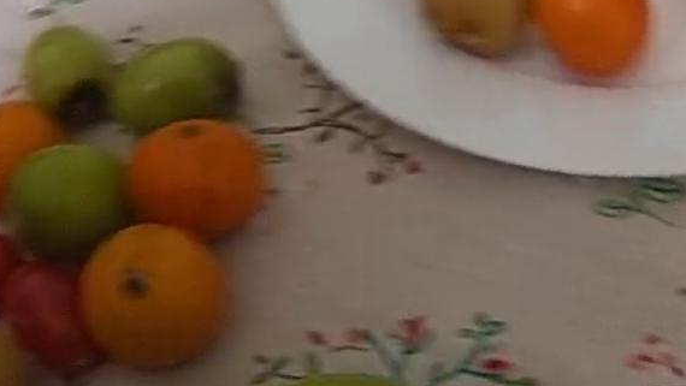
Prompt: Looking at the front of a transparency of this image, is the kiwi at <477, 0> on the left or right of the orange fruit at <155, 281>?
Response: right

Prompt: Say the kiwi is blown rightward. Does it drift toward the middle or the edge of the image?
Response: the edge

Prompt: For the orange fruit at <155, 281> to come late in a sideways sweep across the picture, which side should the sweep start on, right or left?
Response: right

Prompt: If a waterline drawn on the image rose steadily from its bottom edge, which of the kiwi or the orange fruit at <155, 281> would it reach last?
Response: the kiwi

